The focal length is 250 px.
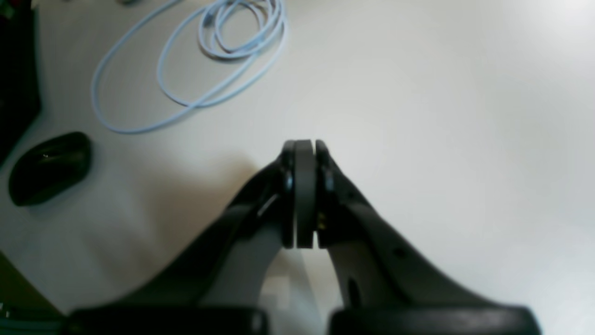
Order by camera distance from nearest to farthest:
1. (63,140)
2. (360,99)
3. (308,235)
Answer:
(308,235)
(360,99)
(63,140)

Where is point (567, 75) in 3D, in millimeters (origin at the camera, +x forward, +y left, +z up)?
(164, -176, 63)

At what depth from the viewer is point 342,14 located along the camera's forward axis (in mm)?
246

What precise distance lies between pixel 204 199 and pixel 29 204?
23.6cm

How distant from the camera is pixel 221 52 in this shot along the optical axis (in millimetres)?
277

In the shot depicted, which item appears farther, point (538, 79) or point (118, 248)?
point (118, 248)

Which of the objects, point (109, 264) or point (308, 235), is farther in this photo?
point (109, 264)

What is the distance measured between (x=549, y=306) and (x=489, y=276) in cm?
2.9

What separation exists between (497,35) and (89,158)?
40.5cm

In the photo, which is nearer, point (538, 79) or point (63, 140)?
point (538, 79)

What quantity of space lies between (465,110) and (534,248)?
0.10m

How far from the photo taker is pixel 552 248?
13.6 cm

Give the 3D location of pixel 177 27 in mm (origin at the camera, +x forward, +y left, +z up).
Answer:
(325, 162, 185)

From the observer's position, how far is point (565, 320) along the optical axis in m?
0.12

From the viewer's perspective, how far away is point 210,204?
21.7cm

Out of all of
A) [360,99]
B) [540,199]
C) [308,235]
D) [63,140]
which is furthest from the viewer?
[63,140]

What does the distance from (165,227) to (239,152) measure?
0.308ft

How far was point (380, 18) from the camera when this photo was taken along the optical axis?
0.753 ft

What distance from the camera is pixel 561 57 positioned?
0.554 feet

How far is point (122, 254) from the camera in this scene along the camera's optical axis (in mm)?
230

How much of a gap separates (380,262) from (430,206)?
0.12 metres

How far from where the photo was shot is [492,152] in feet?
0.53

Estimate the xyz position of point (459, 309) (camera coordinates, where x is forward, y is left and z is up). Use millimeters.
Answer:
(39, -24, -22)
